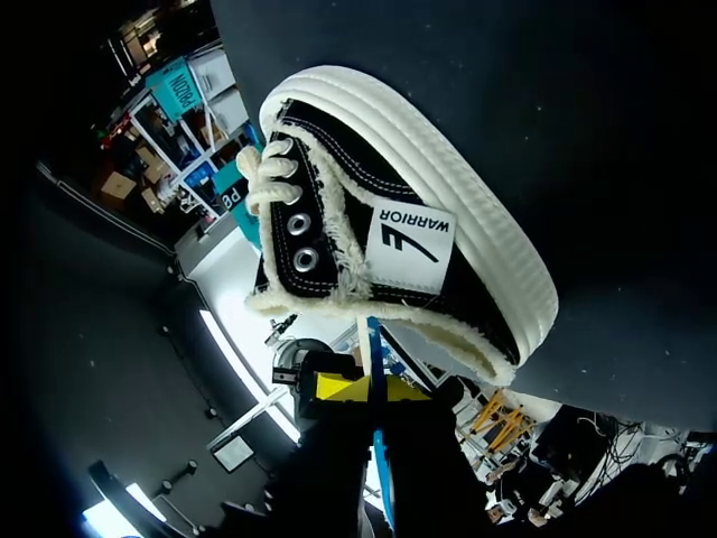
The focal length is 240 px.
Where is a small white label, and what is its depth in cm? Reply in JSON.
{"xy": [409, 247], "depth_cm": 9.3}
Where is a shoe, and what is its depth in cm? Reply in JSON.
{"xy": [382, 226], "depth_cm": 9.4}
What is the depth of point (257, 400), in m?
2.714
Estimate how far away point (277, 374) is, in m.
0.214
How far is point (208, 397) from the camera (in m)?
2.477
